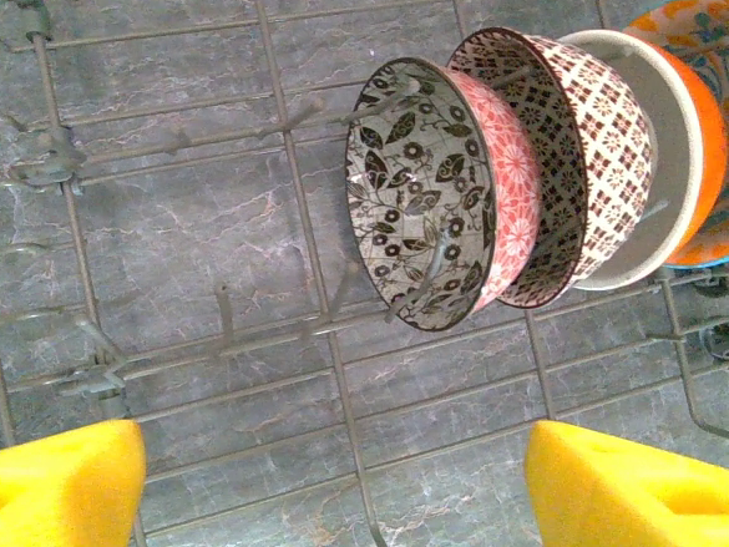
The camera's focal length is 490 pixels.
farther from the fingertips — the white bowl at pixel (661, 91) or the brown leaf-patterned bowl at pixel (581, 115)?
the white bowl

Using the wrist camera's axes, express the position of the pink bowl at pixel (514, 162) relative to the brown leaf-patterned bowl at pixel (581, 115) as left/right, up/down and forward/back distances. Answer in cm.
left by 1.7 cm; down by 1.3 cm; forward by 1.4 cm

